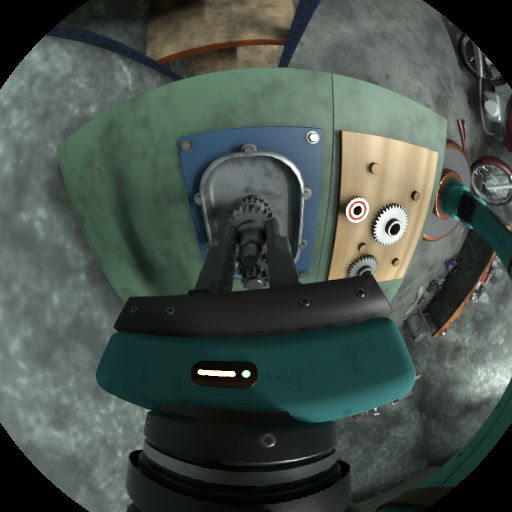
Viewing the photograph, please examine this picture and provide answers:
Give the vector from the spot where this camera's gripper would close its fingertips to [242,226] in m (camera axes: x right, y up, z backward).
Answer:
(-0.007, 0.004, 0.012)

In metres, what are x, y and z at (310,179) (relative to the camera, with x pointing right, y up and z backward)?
(0.059, 0.082, -0.180)

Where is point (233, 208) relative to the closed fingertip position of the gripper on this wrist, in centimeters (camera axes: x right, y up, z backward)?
(-2.1, 3.3, -4.3)

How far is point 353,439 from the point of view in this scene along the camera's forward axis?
1337mm

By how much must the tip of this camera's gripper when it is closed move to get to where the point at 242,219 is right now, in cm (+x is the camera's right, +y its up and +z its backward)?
(-0.7, 1.0, 0.7)

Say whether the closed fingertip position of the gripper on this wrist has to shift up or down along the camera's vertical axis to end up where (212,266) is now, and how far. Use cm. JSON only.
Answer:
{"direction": "down", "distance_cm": 2.5}

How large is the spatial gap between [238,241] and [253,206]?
0.100ft

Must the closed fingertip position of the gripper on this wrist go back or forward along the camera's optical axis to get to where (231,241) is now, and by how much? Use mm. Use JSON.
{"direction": "back", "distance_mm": 22}

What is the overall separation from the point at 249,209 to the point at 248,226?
0.053ft

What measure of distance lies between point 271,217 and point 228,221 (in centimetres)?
3.6

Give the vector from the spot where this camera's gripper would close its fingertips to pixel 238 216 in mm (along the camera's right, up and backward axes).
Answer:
(-10, 12, 9)

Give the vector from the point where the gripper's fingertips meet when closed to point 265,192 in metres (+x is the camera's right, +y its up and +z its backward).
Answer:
(0.013, 0.047, -0.032)

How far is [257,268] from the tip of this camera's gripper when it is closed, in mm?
34

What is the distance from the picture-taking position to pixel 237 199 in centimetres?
18.8

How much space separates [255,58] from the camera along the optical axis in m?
0.508

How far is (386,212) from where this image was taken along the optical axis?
18.8 centimetres

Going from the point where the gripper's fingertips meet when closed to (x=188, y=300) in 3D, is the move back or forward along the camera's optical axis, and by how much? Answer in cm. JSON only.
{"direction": "back", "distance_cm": 8.4}

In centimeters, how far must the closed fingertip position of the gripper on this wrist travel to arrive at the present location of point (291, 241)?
8.0

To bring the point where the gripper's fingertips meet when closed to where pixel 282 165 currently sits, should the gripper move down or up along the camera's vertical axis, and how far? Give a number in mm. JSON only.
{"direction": "up", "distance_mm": 70}

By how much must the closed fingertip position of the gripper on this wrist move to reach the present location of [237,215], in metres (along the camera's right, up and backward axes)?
(-0.011, 0.013, 0.007)
